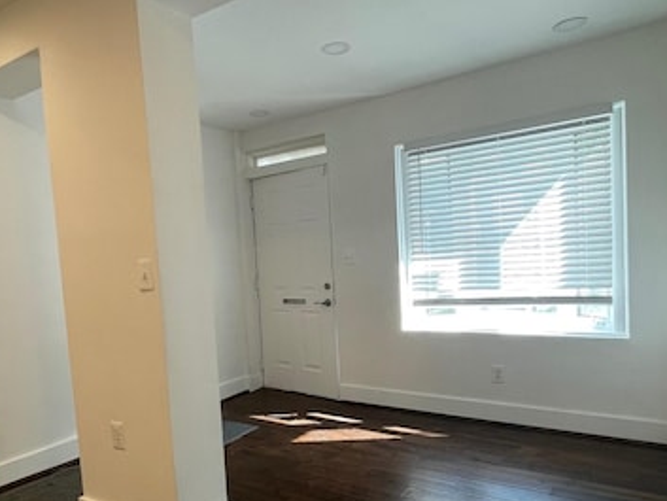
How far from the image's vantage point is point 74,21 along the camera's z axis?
2.15m

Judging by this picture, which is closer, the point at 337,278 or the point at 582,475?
the point at 582,475

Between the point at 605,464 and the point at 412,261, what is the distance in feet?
6.12

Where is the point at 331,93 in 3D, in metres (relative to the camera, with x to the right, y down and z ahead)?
(-0.05, -1.17, 3.94)

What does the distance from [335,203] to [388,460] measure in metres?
2.17

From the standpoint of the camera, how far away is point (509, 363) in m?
3.60

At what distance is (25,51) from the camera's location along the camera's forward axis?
2.32 meters

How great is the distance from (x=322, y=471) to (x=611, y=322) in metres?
2.11

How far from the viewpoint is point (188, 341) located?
2037 mm

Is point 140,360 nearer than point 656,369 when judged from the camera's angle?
Yes

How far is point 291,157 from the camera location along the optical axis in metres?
4.63

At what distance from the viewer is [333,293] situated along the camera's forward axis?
434cm

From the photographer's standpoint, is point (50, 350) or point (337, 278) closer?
point (50, 350)

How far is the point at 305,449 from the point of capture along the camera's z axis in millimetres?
3197

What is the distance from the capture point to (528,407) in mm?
3530

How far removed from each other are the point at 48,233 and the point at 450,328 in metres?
2.98

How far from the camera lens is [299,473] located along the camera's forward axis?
2.81 metres

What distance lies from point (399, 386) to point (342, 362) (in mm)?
543

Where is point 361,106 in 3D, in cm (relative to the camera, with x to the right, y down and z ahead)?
(19, -113, 418)

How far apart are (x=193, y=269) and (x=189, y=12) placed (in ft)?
3.58

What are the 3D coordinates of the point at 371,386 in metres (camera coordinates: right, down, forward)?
(0.30, 1.18, 4.15)

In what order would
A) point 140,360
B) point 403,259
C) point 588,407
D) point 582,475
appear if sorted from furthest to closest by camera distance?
point 403,259
point 588,407
point 582,475
point 140,360

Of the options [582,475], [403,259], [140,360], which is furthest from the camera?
[403,259]
